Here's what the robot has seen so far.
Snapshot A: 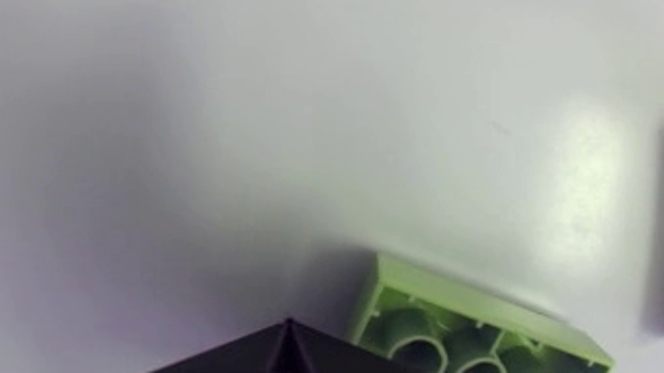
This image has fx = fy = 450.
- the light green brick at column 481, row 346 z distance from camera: 0.089 m.
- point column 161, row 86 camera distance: 0.107 m.
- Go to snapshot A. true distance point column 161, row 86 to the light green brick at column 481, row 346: 0.100 m.
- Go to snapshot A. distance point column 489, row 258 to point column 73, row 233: 0.115 m.
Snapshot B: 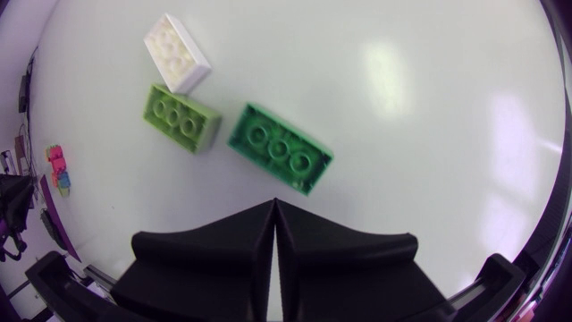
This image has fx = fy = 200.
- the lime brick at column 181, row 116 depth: 0.138 m.
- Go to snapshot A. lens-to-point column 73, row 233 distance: 0.113 m.
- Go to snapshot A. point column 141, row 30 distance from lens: 0.106 m.
